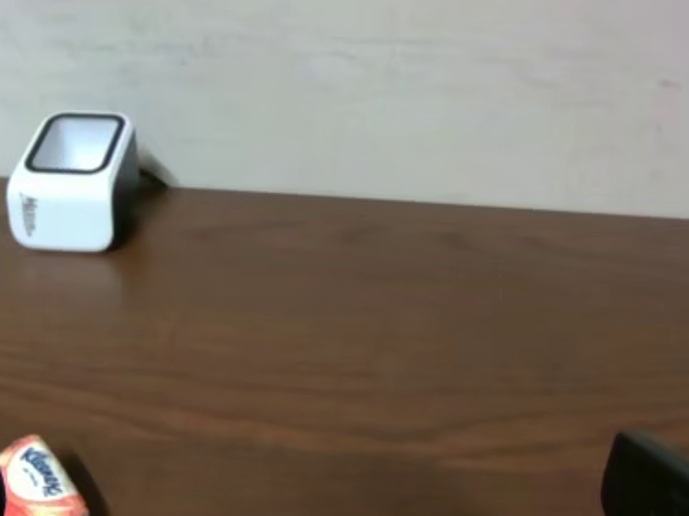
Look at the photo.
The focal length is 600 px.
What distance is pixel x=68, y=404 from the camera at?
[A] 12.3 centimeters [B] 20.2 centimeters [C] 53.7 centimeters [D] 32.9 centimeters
[D]
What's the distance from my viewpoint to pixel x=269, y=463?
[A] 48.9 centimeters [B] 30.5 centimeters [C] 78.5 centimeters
[B]
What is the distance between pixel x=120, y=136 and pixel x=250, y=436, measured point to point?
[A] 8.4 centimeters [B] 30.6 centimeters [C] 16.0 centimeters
[B]
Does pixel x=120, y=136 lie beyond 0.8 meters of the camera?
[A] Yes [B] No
[B]
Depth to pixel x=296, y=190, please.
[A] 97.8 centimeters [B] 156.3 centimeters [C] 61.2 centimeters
[C]
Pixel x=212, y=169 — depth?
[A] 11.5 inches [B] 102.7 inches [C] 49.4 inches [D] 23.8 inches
[D]
